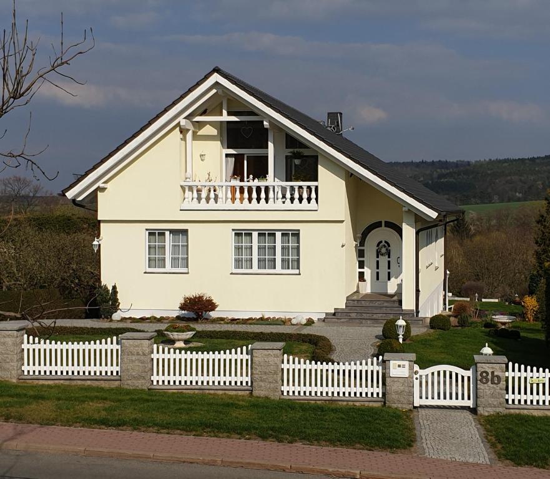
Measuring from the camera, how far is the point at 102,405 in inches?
531

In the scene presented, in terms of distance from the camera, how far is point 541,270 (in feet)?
112

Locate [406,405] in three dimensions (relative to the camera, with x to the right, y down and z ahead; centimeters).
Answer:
(226, 287, 1361)

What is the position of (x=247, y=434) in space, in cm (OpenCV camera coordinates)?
(-42, 300, 1212)

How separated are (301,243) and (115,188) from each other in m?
6.00

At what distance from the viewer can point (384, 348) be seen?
17.8 m

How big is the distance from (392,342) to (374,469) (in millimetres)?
7436

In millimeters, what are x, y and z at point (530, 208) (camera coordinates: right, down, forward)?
(22615, -2785, 69688)

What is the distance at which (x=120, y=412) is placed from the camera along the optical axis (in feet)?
42.8

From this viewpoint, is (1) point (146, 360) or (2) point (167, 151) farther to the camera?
(2) point (167, 151)

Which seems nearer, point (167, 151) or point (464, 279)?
point (167, 151)

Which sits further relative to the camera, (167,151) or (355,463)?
(167,151)

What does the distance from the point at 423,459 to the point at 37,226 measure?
26.5 m

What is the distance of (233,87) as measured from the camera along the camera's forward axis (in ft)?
76.6

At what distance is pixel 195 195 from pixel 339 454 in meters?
14.0

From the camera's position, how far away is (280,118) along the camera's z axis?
23281 mm

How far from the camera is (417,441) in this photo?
39.3 feet

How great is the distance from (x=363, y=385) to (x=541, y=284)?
54.7 ft

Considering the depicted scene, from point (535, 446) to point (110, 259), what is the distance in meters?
16.1

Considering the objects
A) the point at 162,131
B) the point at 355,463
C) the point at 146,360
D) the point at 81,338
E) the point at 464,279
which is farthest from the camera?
the point at 464,279

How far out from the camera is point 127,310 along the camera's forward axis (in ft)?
80.6

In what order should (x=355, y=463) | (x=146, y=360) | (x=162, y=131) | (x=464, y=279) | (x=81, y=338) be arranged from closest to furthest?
(x=355, y=463)
(x=146, y=360)
(x=81, y=338)
(x=162, y=131)
(x=464, y=279)

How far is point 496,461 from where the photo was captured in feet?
36.7
